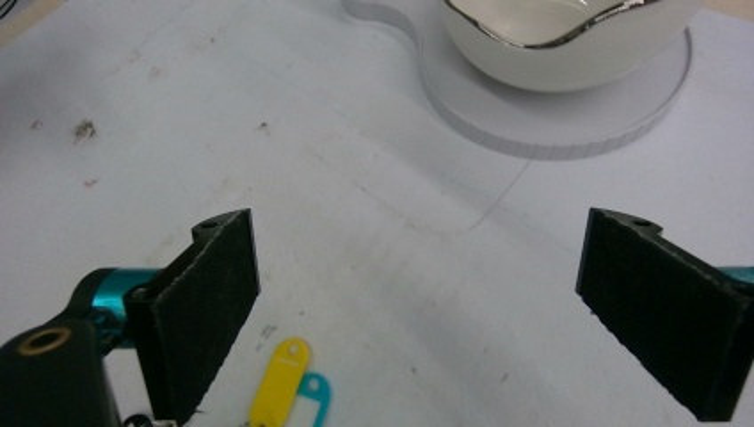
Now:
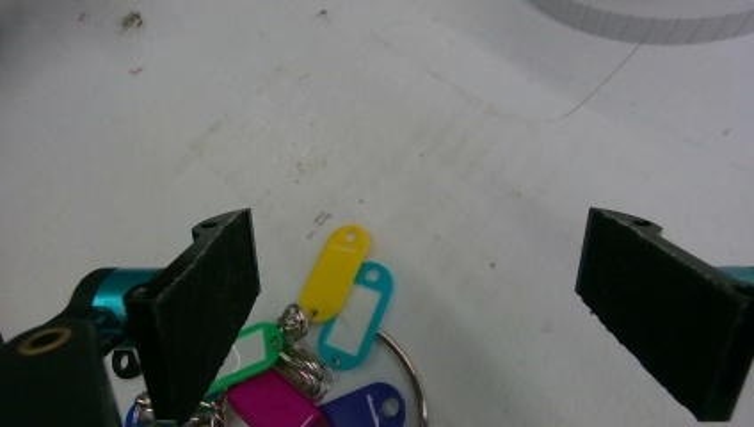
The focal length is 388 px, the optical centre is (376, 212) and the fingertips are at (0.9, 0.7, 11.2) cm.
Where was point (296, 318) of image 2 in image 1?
out of view
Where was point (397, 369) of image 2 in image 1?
out of view
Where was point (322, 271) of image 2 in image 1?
[269, 385]
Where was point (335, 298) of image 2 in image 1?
[280, 410]
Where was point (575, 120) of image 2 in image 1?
[479, 231]
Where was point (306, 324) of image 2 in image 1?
out of view
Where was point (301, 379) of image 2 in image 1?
out of view
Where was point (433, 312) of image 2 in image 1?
[365, 416]
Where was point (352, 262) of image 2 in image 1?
[295, 373]
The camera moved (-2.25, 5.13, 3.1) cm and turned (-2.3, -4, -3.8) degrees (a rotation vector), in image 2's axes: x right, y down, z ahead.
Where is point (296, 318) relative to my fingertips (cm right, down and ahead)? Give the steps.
Same point in image 1: out of view, so can't triangulate
Depth by eye ≈ 16.3 cm
Right of the camera = (x - centre x) · depth / focal length = (296 - 376) · 16.3 / 388 = -3.4 cm
Down from the camera = (y - centre y) · depth / focal length = (318 - 212) · 16.3 / 388 = 4.5 cm
Offset = (right, down, depth) - fingertips = (-3.4, 4.5, 16.3) - (0.9, 0.7, 11.2) = (-4.3, 3.8, 5.1) cm
Is that point where the fingertips would close? no
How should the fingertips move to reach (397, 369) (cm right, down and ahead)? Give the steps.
Same point in image 1: out of view, so can't triangulate
Depth by eye ≈ 15.8 cm
Right of the camera = (x - centre x) · depth / focal length = (397 - 376) · 15.8 / 388 = 0.9 cm
Down from the camera = (y - centre y) · depth / focal length = (369 - 212) · 15.8 / 388 = 6.4 cm
Offset = (right, down, depth) - fingertips = (0.9, 6.4, 15.8) - (0.9, 0.7, 11.2) = (0.0, 5.7, 4.6) cm
Is that point where the fingertips would close? no
